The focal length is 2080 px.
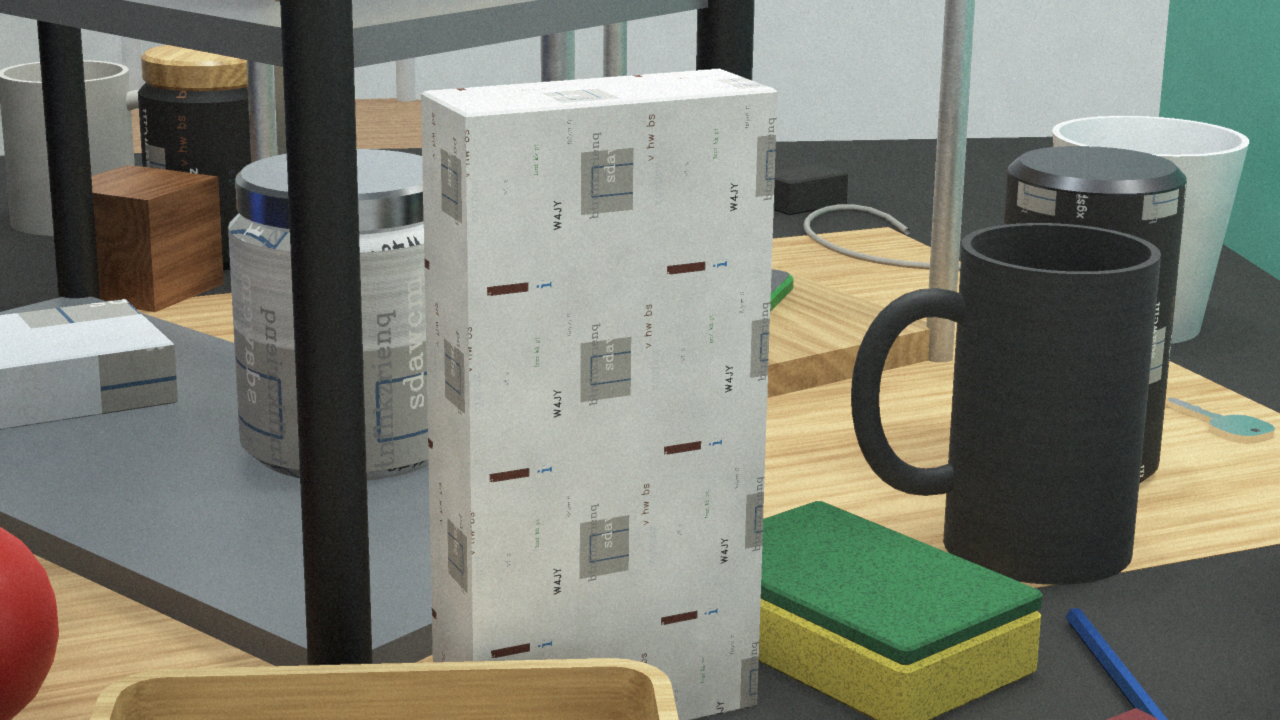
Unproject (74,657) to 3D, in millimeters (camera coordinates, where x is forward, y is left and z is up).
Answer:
(649, 177, -93)

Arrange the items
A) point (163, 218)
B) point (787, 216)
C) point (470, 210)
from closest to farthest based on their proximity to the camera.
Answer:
point (470, 210) < point (163, 218) < point (787, 216)

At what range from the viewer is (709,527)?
23.53 inches

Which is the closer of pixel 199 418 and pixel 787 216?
pixel 199 418

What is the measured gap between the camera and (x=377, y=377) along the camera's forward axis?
0.747 m

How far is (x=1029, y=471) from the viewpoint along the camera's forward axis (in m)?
0.700

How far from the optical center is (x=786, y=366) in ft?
2.929

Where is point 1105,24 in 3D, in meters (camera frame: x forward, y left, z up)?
(3.251, -0.729, 0.525)

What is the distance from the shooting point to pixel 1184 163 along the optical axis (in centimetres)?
93.0

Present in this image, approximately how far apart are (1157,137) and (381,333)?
44.6 centimetres

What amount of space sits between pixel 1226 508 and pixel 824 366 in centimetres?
19.6

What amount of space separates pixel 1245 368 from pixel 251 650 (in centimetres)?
49.7

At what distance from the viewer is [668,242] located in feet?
1.852

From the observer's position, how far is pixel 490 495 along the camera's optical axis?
0.563 m

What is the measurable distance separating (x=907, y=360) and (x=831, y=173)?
11.67 inches

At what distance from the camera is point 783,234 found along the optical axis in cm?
115.5

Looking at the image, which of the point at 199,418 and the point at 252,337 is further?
the point at 199,418

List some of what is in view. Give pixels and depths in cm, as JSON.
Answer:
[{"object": "block", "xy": [809, 189], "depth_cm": 119.9}, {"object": "key", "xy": [1228, 424], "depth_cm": 85.6}]
